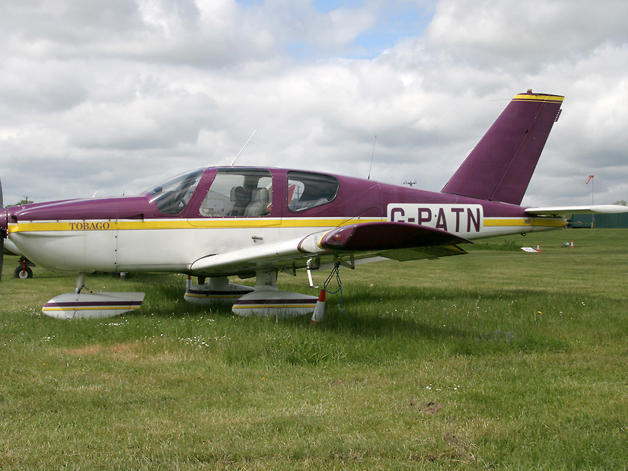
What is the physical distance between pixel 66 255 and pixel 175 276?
7177 millimetres

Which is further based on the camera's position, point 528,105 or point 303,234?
point 528,105

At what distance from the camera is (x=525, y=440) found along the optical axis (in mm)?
3343

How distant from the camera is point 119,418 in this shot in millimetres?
3757

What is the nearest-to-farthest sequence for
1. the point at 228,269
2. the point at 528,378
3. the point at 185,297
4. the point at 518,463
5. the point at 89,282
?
the point at 518,463, the point at 528,378, the point at 228,269, the point at 185,297, the point at 89,282

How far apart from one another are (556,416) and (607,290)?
8767mm

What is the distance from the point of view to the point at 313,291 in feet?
35.4

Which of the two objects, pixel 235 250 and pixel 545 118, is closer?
pixel 235 250

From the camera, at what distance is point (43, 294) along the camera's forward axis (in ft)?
36.4

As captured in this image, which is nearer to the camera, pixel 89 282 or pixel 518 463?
pixel 518 463

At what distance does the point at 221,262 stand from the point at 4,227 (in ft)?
10.0

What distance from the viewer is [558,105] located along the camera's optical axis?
1008 cm

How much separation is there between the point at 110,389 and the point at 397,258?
3625 mm

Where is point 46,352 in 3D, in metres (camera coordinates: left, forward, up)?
(2.73, 5.54, -1.20)

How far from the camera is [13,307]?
29.6ft

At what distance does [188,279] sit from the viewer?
31.8 ft

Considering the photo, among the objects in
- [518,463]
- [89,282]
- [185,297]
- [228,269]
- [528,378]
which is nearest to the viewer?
[518,463]

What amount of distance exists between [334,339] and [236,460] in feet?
9.75

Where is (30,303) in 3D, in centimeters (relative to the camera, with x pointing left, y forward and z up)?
(506, 971, -121)

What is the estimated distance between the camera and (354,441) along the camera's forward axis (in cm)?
332

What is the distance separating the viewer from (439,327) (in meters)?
6.92

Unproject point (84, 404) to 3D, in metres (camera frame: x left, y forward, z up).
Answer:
(1.70, 4.02, -1.25)

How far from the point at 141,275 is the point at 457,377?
1247cm
